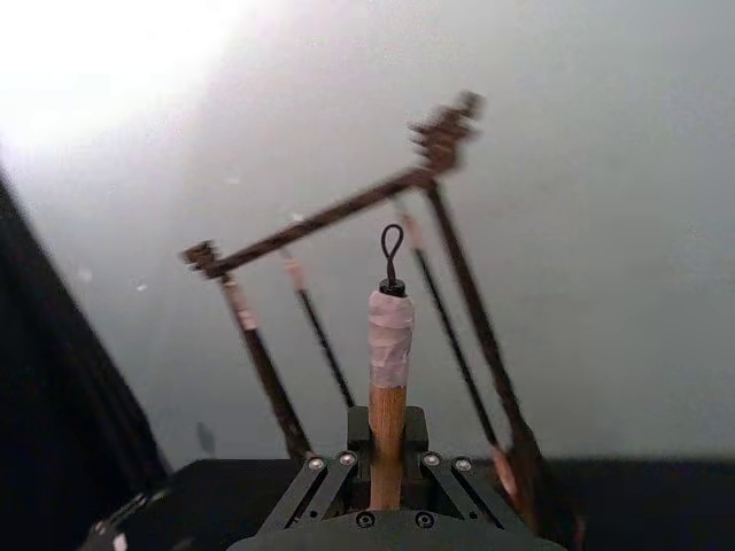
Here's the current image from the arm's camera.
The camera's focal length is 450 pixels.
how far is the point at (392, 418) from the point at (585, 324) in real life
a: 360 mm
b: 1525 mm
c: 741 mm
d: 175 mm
a

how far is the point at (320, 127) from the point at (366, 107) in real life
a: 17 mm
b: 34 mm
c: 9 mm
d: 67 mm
d

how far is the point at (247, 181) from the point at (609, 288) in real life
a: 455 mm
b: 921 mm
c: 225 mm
a

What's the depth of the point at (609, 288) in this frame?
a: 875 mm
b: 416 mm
b

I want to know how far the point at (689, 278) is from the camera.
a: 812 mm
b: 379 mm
b

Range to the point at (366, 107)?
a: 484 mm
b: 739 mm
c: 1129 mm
a

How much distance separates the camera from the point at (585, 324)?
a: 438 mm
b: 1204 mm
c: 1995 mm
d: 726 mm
a

